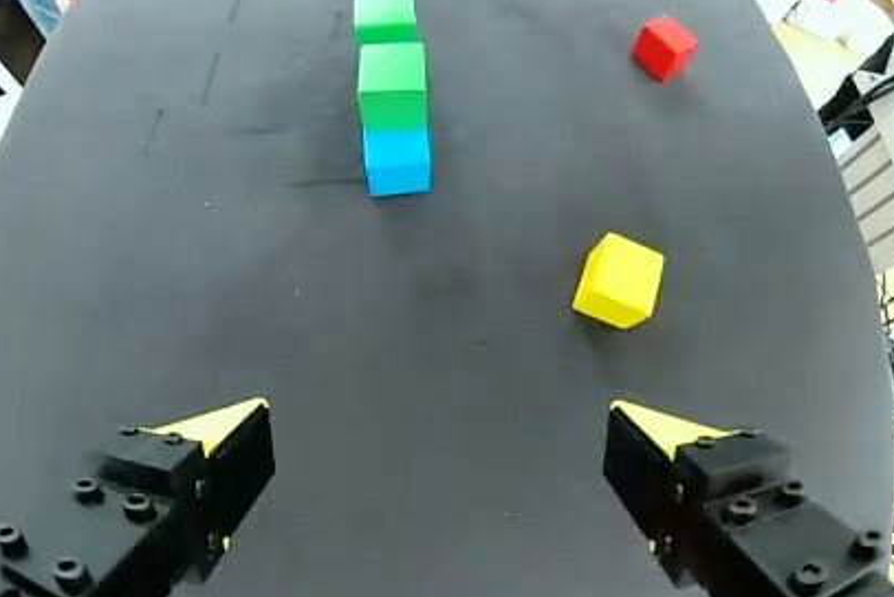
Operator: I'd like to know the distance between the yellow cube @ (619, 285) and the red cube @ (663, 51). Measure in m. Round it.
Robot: My estimate is 0.17 metres.
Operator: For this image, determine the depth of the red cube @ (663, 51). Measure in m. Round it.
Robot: Maybe 0.26 metres.
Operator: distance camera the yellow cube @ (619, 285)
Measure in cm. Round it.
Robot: Around 19 centimetres.
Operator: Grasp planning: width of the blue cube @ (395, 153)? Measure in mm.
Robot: My estimate is 30 millimetres.
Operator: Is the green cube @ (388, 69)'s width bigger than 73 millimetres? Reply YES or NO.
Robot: NO.
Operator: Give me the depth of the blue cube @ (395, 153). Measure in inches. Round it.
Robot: The depth is 8 inches.
